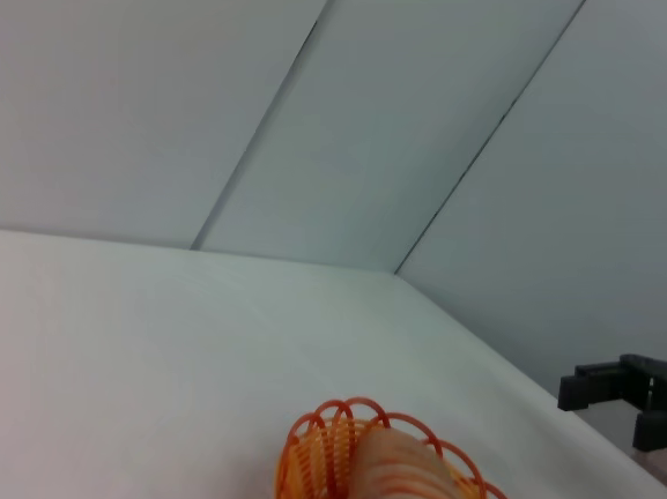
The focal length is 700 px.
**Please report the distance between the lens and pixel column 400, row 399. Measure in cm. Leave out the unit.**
56.5

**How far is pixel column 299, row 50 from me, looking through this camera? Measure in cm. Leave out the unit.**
54.4

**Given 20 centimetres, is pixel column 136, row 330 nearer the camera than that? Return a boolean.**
false

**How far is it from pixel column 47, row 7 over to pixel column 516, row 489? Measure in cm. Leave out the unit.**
45.6

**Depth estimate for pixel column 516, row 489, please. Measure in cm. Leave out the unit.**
54.0

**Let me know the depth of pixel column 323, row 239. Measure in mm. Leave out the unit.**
740

